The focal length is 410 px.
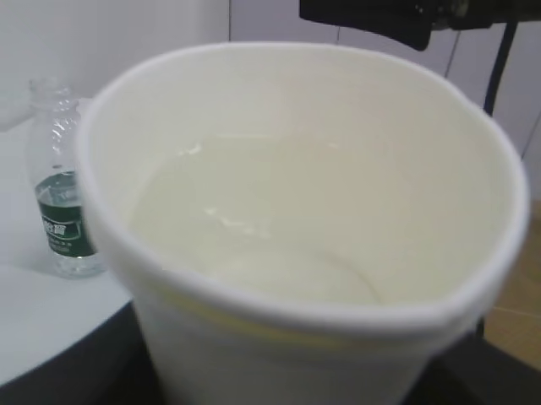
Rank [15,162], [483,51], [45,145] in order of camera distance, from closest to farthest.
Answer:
1. [45,145]
2. [15,162]
3. [483,51]

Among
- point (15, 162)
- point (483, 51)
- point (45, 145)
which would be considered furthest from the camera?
point (483, 51)

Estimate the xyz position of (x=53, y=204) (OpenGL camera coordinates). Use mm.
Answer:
(-160, -12, -309)

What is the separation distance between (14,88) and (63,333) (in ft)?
1.51

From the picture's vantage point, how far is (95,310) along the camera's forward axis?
0.34 m

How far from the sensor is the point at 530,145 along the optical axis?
1093 mm

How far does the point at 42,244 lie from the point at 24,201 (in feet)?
0.27

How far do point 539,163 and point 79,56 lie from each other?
44.37 inches

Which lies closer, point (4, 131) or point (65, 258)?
point (65, 258)

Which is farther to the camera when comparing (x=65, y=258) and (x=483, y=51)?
(x=483, y=51)

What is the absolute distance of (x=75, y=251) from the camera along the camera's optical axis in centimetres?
33.8

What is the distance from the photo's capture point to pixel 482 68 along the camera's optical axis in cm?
106.9

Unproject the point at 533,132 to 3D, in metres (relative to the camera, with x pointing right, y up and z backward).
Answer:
(0.676, 0.144, -1.078)

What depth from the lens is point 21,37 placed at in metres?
0.62

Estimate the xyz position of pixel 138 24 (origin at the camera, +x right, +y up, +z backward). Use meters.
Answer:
(-0.283, 0.353, -0.895)

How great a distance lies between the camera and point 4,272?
368 millimetres

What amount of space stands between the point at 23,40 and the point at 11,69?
48 mm

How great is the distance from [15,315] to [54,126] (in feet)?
0.51

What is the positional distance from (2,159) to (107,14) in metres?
0.40

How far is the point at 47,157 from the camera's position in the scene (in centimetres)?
29.9

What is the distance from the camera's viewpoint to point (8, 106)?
2.001 feet

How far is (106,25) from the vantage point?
79.8 centimetres

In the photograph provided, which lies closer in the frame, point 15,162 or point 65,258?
point 65,258
